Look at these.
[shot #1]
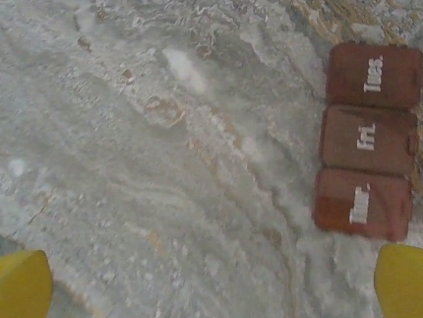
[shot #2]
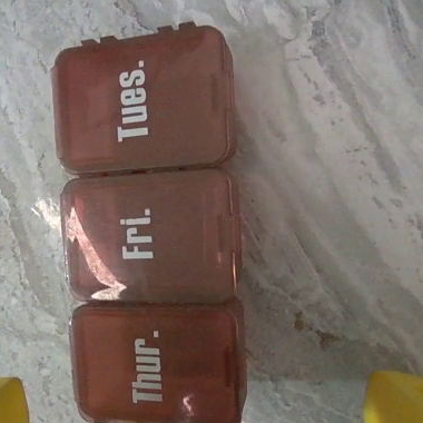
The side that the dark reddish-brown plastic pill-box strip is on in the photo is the left.
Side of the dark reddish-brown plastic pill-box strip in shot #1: right.
